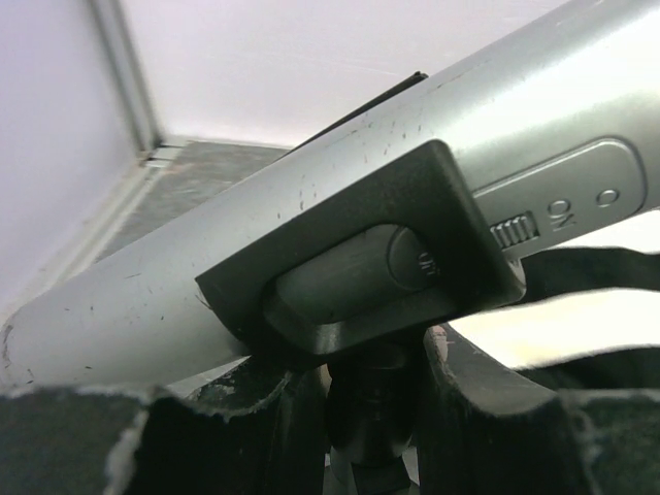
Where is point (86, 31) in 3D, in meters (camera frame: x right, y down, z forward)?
(-0.244, -0.218, 0.476)

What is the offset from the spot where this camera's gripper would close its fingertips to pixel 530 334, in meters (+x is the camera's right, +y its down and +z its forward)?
(0.126, 0.042, 0.149)

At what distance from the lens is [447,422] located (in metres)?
0.06

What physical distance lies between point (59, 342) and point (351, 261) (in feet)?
0.22

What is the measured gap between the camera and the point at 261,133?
0.57 meters

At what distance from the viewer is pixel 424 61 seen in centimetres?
47.6

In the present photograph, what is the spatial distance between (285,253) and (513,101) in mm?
43

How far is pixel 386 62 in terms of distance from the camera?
485mm

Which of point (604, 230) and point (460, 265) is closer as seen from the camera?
point (460, 265)

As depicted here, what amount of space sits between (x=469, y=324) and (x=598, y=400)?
0.29 metres

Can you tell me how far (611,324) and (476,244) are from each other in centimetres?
28.4

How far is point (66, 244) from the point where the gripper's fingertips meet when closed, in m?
0.41

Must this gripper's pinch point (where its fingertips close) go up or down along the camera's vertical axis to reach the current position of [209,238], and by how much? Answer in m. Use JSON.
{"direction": "up", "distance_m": 0.021}

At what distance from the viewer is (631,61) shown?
59 mm

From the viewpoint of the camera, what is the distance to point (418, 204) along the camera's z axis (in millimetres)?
66

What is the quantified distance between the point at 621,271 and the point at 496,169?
0.33 metres

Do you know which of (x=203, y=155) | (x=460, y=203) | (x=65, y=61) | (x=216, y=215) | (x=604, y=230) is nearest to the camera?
(x=460, y=203)

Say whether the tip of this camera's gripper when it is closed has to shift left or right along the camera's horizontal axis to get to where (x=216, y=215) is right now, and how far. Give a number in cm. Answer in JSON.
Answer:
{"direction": "left", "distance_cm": 3.5}

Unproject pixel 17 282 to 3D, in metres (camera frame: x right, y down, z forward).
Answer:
(-0.275, 0.031, 0.423)

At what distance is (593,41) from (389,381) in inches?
2.88

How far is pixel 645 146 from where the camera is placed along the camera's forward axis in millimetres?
61

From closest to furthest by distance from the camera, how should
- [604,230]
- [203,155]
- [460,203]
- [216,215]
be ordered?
[460,203] < [216,215] < [604,230] < [203,155]

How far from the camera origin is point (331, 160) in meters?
0.07

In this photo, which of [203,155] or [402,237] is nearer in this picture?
[402,237]

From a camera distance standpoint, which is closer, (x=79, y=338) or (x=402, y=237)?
(x=402, y=237)

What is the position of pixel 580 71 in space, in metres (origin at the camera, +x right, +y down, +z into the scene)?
(0.037, -0.026, 0.061)

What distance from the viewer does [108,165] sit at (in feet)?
1.75
